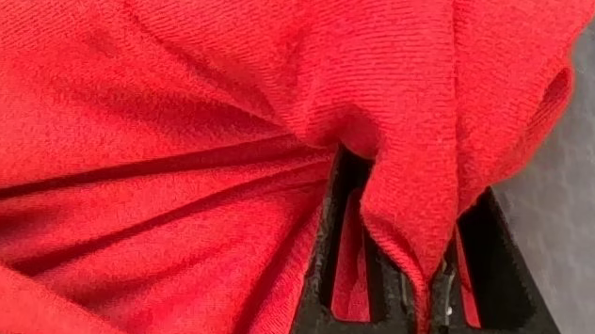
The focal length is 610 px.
Prompt: the depth at point x=246, y=297 in millimeters? A rough figure will do.
Response: 134 mm.

Prompt: How far from the camera would you say point x=255, y=279 is in millimeters? A rough figure will do.
Response: 134 mm.

Prompt: depth from camera for point x=271, y=260
I need it in millimeters. A rough figure will do.
Response: 133 mm.

Prompt: Please verify whether the lens is less than 60 mm from point x=110, y=305. Answer yes or no.
Response: No.

Prompt: What is the distance between point x=255, y=279 and point x=271, y=260, measured point to point in millimeters? A rough figure will do.
Response: 6 mm.

Prompt: Taking depth into account, what's the distance between point x=246, y=297 and point x=110, y=305 in millimeters? A rough figure will do.
Response: 31 mm.

